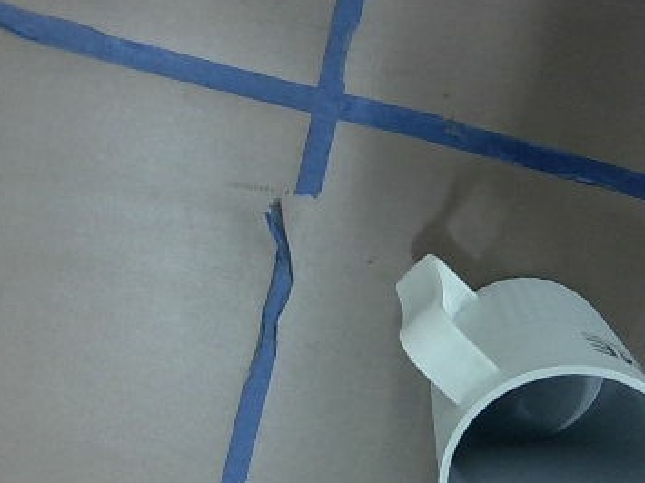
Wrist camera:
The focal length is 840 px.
[request] Range to point (611, 364) (inches)? Reply in plain English.
[reply] From where the picture was taken, point (611, 364) is about 9.6 in away.
[request] Is the distance from the camera to point (75, 253) smaller than the distance from the camera to point (427, 304)?
[reply] no
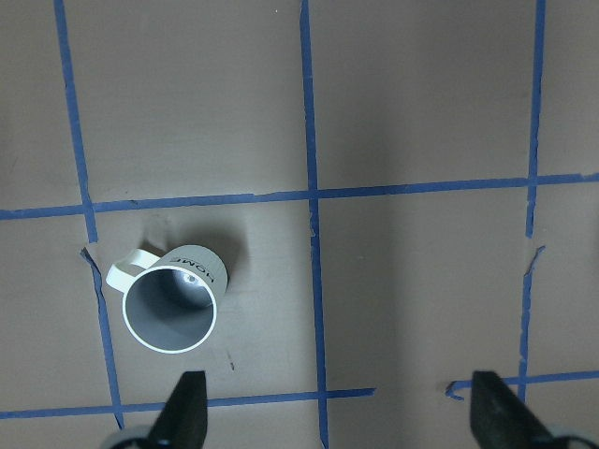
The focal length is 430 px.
[request] Range to point (370, 308) (inches)? Reply in plain English.
[reply] From where the picture was taken, point (370, 308) is about 19.5 in away.
[request] Is the distance from the camera to point (71, 59) smaller than the distance from the camera to point (405, 368)?
[reply] yes
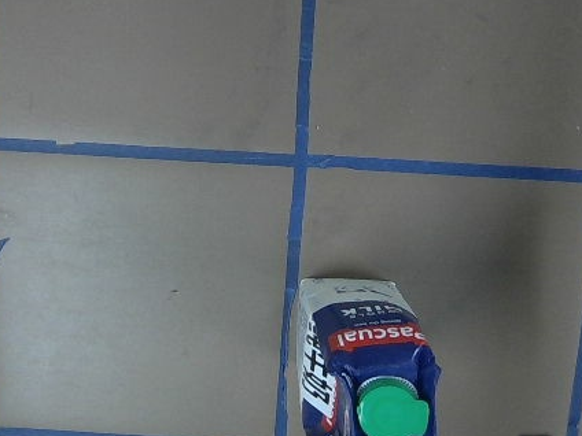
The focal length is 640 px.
[request] Range to point (298, 250) (inches)? Reply in plain English.
[reply] From where the picture was taken, point (298, 250) is about 19.8 in away.
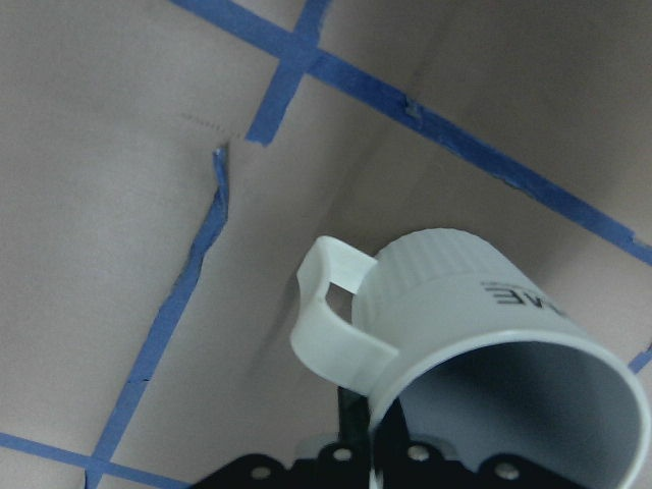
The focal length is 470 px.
[request] Range to point (47, 55) (inches)? Reply in plain English.
[reply] From where the picture was taken, point (47, 55) is about 6.5 in away.
